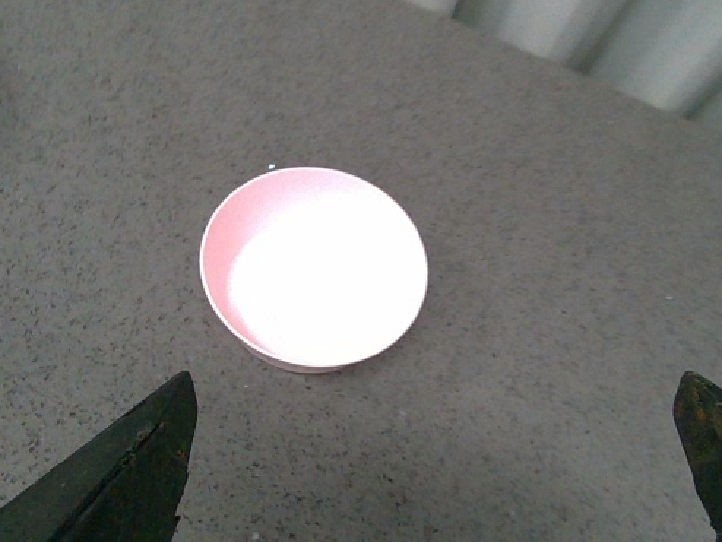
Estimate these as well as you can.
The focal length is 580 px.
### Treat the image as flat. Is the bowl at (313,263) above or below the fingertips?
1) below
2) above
2

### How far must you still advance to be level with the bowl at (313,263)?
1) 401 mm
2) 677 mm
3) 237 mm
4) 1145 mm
3

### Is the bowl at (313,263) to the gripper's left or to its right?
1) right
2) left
2

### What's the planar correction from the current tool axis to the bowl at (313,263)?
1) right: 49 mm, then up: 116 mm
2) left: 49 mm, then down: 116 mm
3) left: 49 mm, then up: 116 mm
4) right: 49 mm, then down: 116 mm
2

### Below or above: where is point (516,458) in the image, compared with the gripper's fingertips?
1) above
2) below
2

